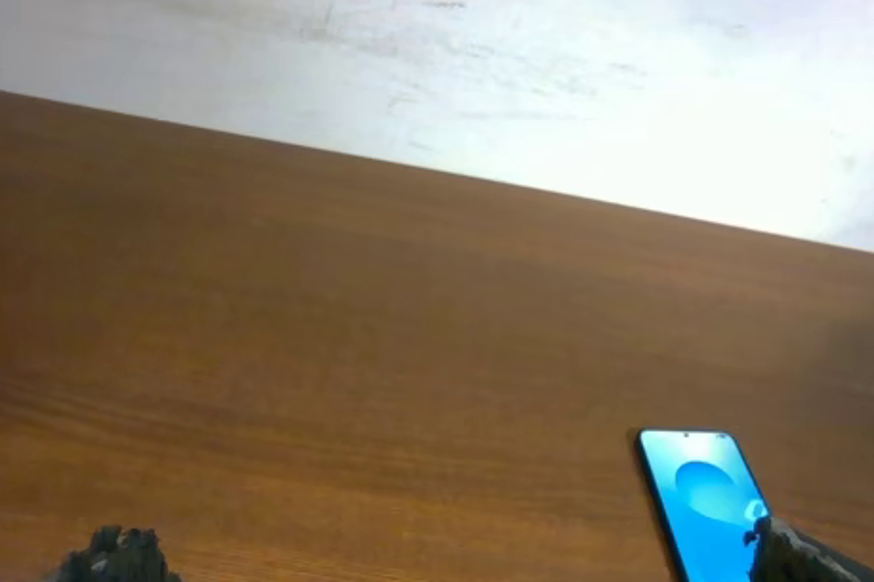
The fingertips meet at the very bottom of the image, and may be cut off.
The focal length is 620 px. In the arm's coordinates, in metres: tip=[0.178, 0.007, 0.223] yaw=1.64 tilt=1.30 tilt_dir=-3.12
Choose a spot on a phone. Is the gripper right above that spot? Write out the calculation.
Phone: pixel (699, 476)
Going straight down, the gripper lands: below the image
Offset right in the image ≈ 0.203 m
Offset up in the image ≈ 0.203 m
Image right, in the arm's axes = (cos(yaw), sin(yaw)) = (cos(1.64), sin(1.64)) = (-0.069, 0.998)
Image up, in the arm's axes = (-sin(yaw), cos(yaw)) = (-0.998, -0.069)
Move = offset right * image right + offset up * image up = 0.203 * (-0.069, 0.998) + 0.203 * (-0.998, -0.069) = (-0.217, 0.189) m
Goal = tip + move = (0.178, 0.007) + (-0.217, 0.189) = (-0.039, 0.196) m
Length of the move = sqrt((-0.217)^2 + 0.189^2) = 0.288 m
Lined up (within 0.02 m)? 0.288 >= 0.02, so no
